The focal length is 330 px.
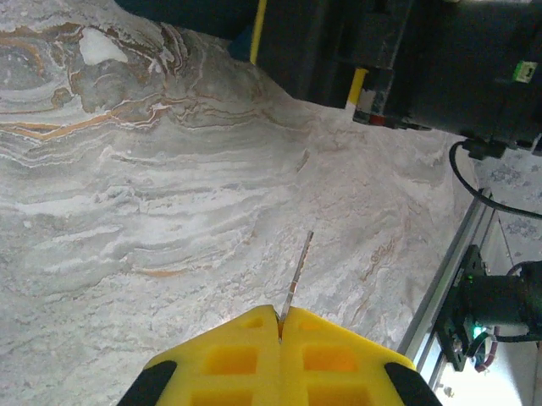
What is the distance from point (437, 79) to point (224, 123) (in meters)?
0.120

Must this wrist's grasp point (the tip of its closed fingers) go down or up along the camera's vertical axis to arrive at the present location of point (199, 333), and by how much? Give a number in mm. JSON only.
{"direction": "down", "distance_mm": 32}

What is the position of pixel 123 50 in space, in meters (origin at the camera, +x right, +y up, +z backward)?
(-0.077, 0.078, -0.167)

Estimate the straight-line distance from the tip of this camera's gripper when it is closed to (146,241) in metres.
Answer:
0.093

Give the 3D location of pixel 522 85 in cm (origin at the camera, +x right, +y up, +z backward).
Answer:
(9.2, 4.4, -12.3)

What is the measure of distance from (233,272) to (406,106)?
12.6cm

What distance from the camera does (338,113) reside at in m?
0.302

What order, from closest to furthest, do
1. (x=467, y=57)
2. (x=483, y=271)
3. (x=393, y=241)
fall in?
(x=467, y=57) < (x=393, y=241) < (x=483, y=271)

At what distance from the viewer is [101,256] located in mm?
144

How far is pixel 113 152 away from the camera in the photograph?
0.155 m

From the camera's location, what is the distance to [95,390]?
134mm

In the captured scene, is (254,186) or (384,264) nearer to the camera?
(254,186)

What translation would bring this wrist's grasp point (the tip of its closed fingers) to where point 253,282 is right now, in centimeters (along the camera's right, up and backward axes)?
(-1.4, -1.3, -10.8)

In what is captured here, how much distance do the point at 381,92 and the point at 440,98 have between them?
0.027 metres

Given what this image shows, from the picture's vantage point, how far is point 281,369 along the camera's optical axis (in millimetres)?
61

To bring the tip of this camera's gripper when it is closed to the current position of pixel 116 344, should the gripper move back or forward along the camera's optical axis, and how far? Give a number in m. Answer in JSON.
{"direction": "forward", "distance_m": 0.050}

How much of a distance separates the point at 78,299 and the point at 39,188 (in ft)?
0.157

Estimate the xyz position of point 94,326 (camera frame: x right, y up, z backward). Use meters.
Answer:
(-0.076, -0.051, -0.138)

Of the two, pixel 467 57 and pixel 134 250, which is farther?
pixel 134 250

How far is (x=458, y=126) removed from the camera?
0.470 ft

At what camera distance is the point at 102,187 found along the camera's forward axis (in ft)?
0.490

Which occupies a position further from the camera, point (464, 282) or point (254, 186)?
point (464, 282)

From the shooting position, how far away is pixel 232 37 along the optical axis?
0.711 ft

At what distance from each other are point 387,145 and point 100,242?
12.08 inches

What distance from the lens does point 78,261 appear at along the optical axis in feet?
0.452

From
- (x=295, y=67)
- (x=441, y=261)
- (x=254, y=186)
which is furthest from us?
(x=441, y=261)

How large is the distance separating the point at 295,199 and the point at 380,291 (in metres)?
0.131
